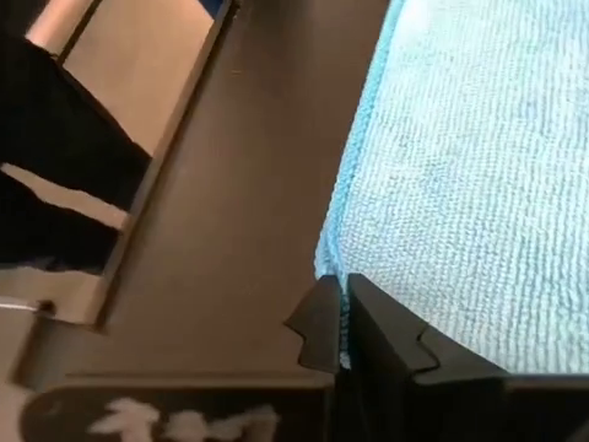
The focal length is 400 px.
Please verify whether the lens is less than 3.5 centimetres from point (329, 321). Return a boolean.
False
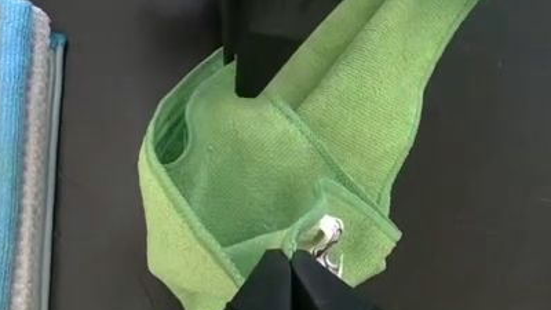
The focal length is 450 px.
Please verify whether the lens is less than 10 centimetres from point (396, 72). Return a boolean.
False
